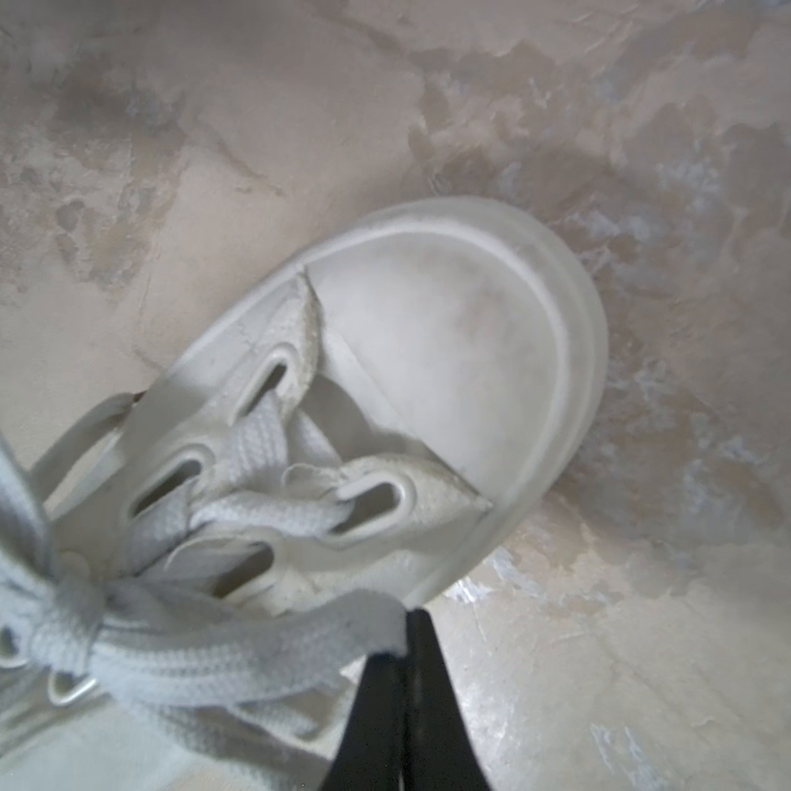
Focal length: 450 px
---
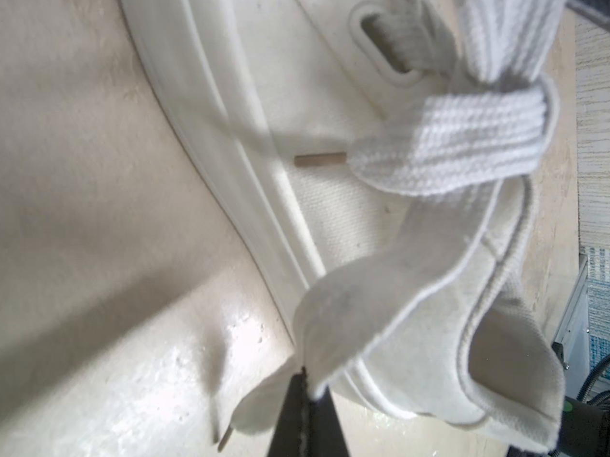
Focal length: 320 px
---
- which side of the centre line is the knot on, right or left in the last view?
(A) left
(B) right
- B
